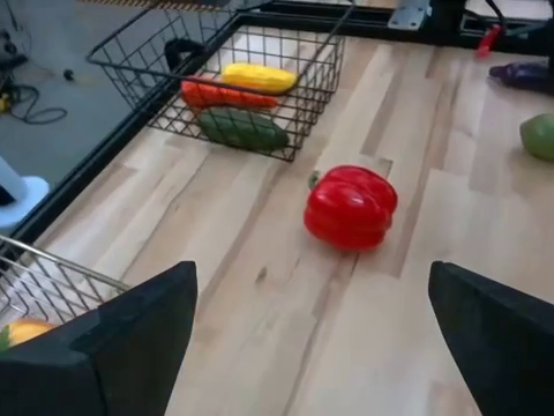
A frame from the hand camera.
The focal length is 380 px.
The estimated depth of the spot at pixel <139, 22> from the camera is 282.1 centimetres.
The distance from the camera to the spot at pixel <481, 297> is 8.1 centimetres.
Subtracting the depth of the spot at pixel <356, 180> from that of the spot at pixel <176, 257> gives 5.5 centimetres.
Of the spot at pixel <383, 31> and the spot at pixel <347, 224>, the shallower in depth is the spot at pixel <347, 224>.
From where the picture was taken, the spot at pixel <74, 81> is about 245.7 centimetres away.
